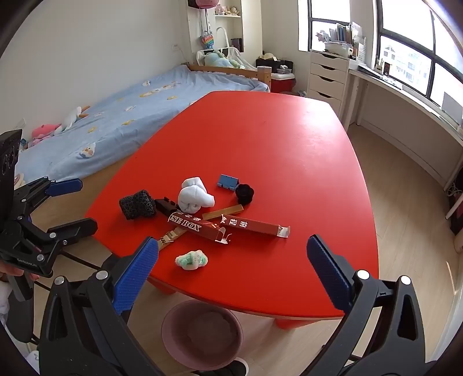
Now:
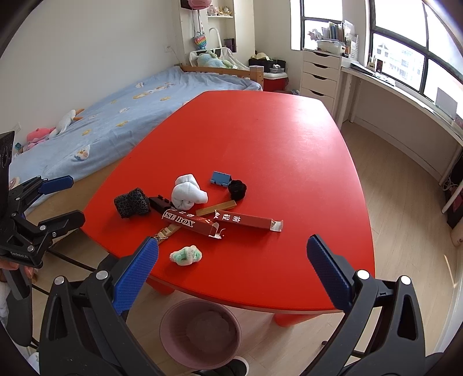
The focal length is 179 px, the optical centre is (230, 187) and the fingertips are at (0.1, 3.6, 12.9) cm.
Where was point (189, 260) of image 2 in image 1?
[194, 265]
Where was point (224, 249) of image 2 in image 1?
[230, 254]
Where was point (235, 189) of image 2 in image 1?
[242, 193]
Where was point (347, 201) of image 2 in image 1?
[353, 206]
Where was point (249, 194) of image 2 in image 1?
[256, 199]
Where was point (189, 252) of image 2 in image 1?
[195, 257]
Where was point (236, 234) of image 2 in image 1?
[242, 239]
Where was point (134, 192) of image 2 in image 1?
[139, 193]
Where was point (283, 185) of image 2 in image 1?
[290, 191]
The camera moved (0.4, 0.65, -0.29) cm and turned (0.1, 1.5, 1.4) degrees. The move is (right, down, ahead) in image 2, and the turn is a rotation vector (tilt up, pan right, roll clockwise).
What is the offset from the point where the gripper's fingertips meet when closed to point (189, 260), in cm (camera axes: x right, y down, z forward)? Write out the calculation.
Match in image 1: (194, 265)
Lens distortion: small
With the camera's turn undone = (194, 265) rotated by (-0.1, -1.5, -1.4) degrees = (191, 267)
Disparity in y = 267 - 260 = 7 px, too small to triangulate
Estimated depth ≈ 19.0 cm
Right of the camera ≈ -4.8 cm
Down from the camera ≈ 8.4 cm
From the fingertips = (right, down, depth) - fingertips = (-4.8, 8.4, 19.0) - (0.1, 3.6, 12.9) = (-4.9, 4.8, 6.1) cm
Would the fingertips close on that exact spot? no
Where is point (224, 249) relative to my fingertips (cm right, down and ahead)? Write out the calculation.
Match in image 1: (230, 254)
Lens distortion: small
With the camera's turn undone = (230, 254) rotated by (-0.1, -1.5, -1.4) degrees = (227, 254)
Disparity in y = 254 - 249 = 5 px, too small to triangulate
Estimated depth ≈ 21.7 cm
Right of the camera ≈ -0.8 cm
Down from the camera ≈ 7.8 cm
From the fingertips = (right, down, depth) - fingertips = (-0.8, 7.8, 21.7) - (0.1, 3.6, 12.9) = (-0.9, 4.2, 8.8) cm
Would the fingertips close on that exact spot? no
